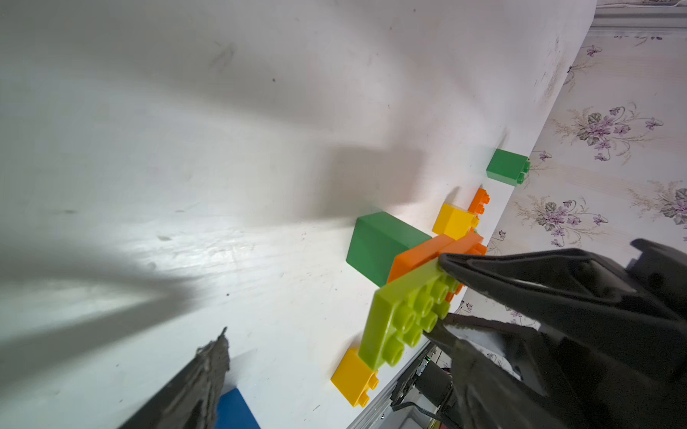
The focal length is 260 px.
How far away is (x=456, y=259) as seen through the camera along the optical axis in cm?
15.0

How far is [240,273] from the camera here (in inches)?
4.40

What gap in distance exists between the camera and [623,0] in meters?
0.546

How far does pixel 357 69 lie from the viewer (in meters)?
0.112

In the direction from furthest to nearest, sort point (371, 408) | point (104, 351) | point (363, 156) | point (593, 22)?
point (593, 22) → point (371, 408) → point (363, 156) → point (104, 351)

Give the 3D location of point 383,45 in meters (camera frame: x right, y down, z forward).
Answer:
(0.018, -0.074, 0.119)

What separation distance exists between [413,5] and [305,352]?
0.204 m

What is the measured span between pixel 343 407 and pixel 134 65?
0.349 metres

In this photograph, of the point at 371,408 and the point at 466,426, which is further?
the point at 371,408

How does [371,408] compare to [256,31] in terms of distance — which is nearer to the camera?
[256,31]

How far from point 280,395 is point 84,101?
0.190m

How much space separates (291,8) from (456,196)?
27.3cm

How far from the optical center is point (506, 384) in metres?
0.073

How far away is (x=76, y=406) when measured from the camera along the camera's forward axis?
8.4 cm

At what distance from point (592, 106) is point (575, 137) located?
0.234ft

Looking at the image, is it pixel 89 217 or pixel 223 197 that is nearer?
pixel 89 217

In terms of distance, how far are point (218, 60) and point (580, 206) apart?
843 mm

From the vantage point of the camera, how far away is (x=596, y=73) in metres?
0.614

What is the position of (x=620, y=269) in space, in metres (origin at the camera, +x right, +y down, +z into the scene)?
(0.149, 0.027, 0.142)

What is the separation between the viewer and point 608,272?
0.453 feet

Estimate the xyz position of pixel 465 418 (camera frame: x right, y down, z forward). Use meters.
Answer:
(0.040, 0.063, 0.087)

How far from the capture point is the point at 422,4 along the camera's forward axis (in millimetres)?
128

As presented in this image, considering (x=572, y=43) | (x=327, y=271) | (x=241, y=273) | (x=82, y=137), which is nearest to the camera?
(x=82, y=137)
